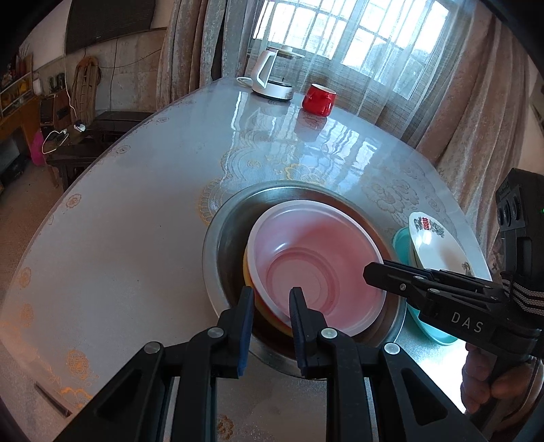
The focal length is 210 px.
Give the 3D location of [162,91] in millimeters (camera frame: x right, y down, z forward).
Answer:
(-628, -851, 872)

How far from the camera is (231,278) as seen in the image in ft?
0.453

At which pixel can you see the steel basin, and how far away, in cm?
(224, 235), 14.8 cm

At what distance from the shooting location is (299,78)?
31.50 inches

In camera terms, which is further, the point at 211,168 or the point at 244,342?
the point at 211,168

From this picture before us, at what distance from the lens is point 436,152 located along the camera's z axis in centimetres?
79.0

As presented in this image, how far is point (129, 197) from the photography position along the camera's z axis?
20.4cm

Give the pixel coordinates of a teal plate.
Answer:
(439,335)

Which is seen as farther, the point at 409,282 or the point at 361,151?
the point at 361,151

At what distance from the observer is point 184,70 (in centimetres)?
77.3

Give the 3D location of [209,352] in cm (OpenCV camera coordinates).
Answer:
(-2.2, 4.2, 6.6)

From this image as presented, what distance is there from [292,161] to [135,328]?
314 millimetres

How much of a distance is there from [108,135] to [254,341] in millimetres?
1395

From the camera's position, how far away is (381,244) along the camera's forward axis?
0.619ft

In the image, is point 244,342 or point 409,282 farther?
point 409,282

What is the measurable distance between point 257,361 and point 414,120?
1294mm

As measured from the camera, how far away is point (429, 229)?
0.875 ft

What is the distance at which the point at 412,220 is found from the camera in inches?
9.46

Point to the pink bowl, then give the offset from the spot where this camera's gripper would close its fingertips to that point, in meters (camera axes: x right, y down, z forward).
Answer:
(316,258), offset (0.044, -0.015, 0.063)

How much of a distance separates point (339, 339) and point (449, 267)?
33.2 centimetres
